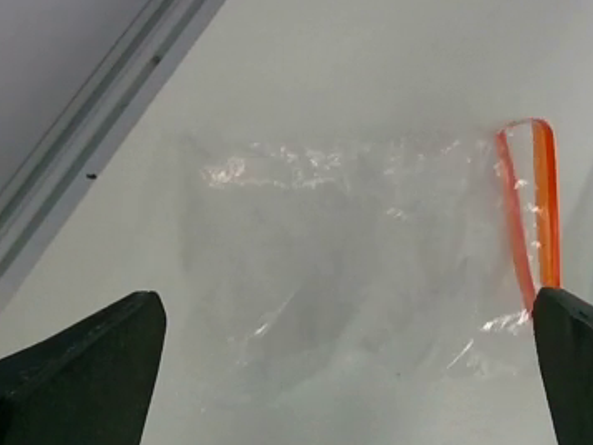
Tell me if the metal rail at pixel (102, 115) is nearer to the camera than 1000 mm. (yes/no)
yes
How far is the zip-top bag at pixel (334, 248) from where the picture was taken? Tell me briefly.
Roughly 489 mm.
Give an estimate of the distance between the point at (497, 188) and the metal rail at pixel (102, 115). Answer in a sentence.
They're about 325 mm apart.
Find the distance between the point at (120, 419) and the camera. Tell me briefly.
125 mm or so.
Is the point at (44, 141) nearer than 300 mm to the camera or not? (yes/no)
no
